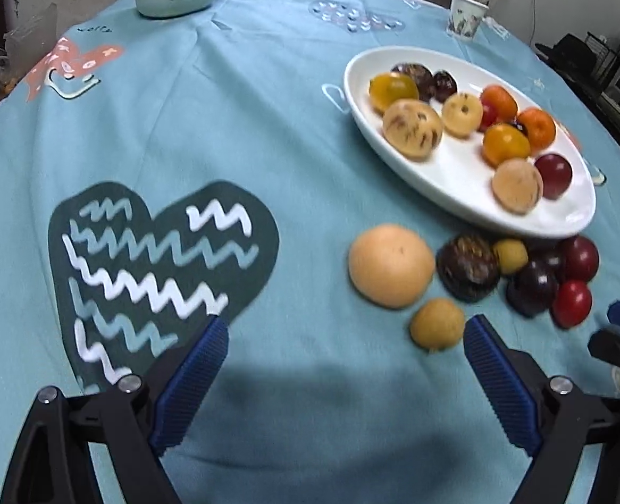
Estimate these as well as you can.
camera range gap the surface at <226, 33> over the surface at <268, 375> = 18.6 centimetres.
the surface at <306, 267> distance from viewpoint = 17.4 centimetres.
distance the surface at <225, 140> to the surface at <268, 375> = 16.2 centimetres.
